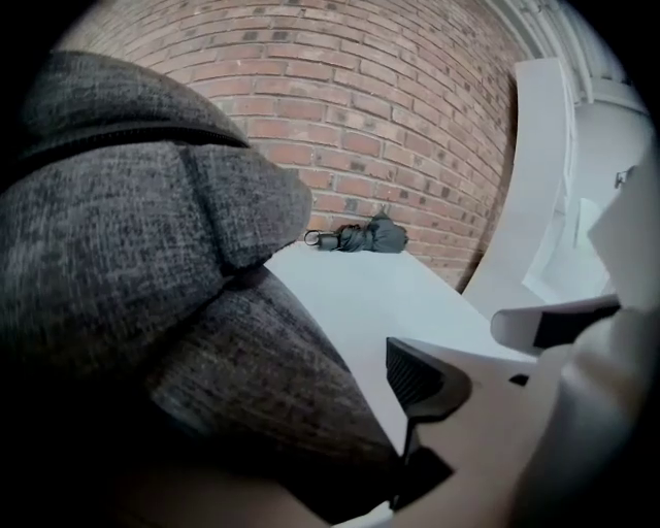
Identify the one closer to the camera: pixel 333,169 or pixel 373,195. pixel 333,169
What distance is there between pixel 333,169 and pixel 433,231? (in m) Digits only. 0.451
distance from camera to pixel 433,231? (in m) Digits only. 0.542
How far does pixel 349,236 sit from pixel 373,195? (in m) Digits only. 0.168
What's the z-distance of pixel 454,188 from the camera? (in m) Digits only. 0.464
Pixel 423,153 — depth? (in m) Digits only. 0.385
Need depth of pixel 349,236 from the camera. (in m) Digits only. 0.378
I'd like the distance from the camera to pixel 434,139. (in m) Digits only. 0.365
